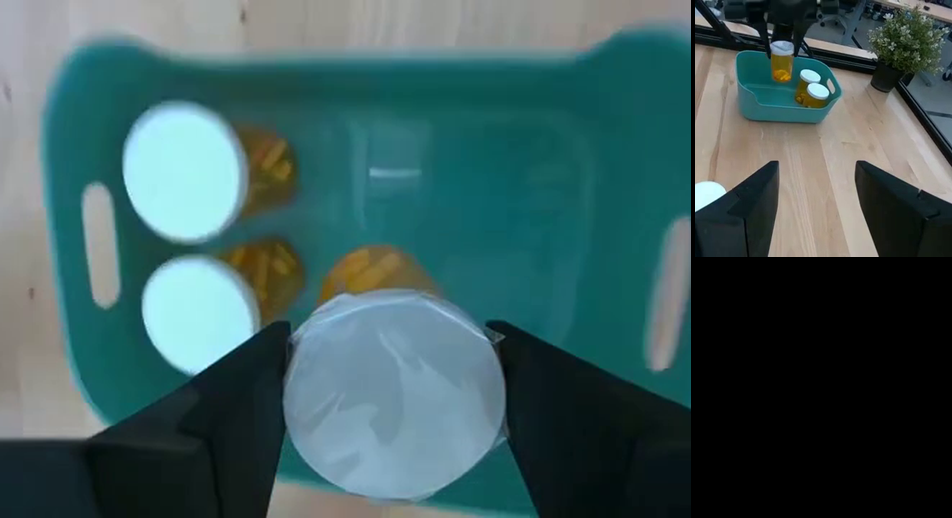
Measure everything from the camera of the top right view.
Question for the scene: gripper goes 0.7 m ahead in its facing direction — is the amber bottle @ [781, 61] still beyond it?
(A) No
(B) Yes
(A) No

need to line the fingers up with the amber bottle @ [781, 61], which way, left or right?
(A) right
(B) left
(B) left

